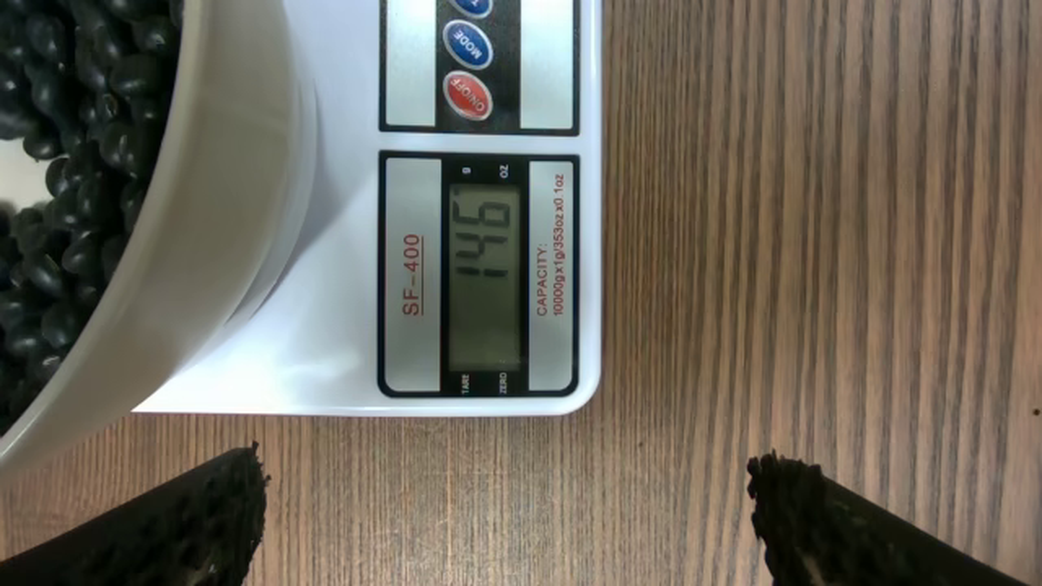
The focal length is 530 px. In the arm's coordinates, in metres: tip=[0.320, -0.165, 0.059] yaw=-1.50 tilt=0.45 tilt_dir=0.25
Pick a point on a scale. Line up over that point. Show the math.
Scale: pixel (429, 316)
Going straight down, the gripper lands at: (536, 412)
Error right in the image ≈ -0.030 m
Error up in the image ≈ 0.027 m
Image right, in the arm's axes = (cos(yaw), sin(yaw)) = (cos(-1.50), sin(-1.50)) = (0.071, -0.997)
Image up, in the arm's axes = (-sin(yaw), cos(yaw)) = (0.997, 0.071)
Move = error right × image right + error up × image up = -0.030 × (0.071, -0.997) + 0.027 × (0.997, 0.071) = (0.025, 0.032) m
Target = tip + move = (0.320, -0.165) + (0.025, 0.032) = (0.345, -0.133) m
Distance to move = √(0.025² + 0.032²) = 0.041 m
Lined up before moving (within 0.02 m)? 0.041 ≥ 0.02, so no
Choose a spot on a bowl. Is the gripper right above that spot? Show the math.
Bowl: pixel (204, 261)
Going straight down, the gripper lands at: (536, 412)
Error right in the image ≈ -0.052 m
Error up in the image ≈ 0.039 m
Image right, in the arm's axes = (cos(yaw), sin(yaw)) = (cos(-1.50), sin(-1.50)) = (0.071, -0.997)
Image up, in the arm's axes = (-sin(yaw), cos(yaw)) = (0.997, 0.071)
Move = error right × image right + error up × image up = -0.052 × (0.071, -0.997) + 0.039 × (0.997, 0.071) = (0.035, 0.055) m
Target = tip + move = (0.320, -0.165) + (0.035, 0.055) = (0.355, -0.110) m
Distance to move = √(0.035² + 0.055²) = 0.065 m
Lined up (within 0.02 m)? 0.065 ≥ 0.02, so no
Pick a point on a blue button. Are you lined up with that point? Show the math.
Blue button: pixel (468, 46)
Going straight down, the gripper lands at: (536, 412)
Error right in the image ≈ -0.020 m
Error up in the image ≈ 0.103 m
Image right, in the arm's axes = (cos(yaw), sin(yaw)) = (cos(-1.50), sin(-1.50)) = (0.071, -0.997)
Image up, in the arm's axes = (-sin(yaw), cos(yaw)) = (0.997, 0.071)
Move = error right × image right + error up × image up = -0.020 × (0.071, -0.997) + 0.103 × (0.997, 0.071) = (0.101, 0.027) m
Target = tip + move = (0.320, -0.165) + (0.101, 0.027) = (0.421, -0.138) m
Distance to move = √(0.101² + 0.027²) = 0.105 m
Lined up (within 0.02 m)? 0.105 ≥ 0.02, so no
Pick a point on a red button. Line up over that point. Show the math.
Red button: pixel (468, 96)
Going straight down, the gripper lands at: (536, 412)
Error right in the image ≈ -0.020 m
Error up in the image ≈ 0.089 m
Image right, in the arm's axes = (cos(yaw), sin(yaw)) = (cos(-1.50), sin(-1.50)) = (0.071, -0.997)
Image up, in the arm's axes = (-sin(yaw), cos(yaw)) = (0.997, 0.071)
Move = error right × image right + error up × image up = -0.020 × (0.071, -0.997) + 0.089 × (0.997, 0.071) = (0.087, 0.026) m
Target = tip + move = (0.320, -0.165) + (0.087, 0.026) = (0.407, -0.139) m
Distance to move = √(0.087² + 0.026²) = 0.091 m
Lined up before moving (within 0.02 m)? 0.091 ≥ 0.02, so no
